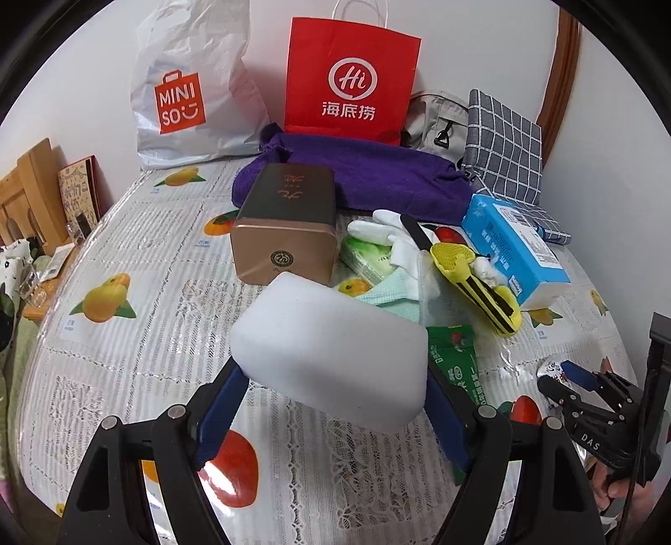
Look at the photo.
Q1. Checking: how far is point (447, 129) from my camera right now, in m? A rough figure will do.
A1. 0.40 m

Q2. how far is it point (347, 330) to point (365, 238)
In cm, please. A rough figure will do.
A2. 14 cm

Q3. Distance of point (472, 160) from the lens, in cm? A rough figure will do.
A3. 39 cm

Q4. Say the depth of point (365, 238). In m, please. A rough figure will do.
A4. 0.22 m

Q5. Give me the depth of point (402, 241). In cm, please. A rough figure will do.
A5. 21 cm

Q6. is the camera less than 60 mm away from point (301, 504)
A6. no

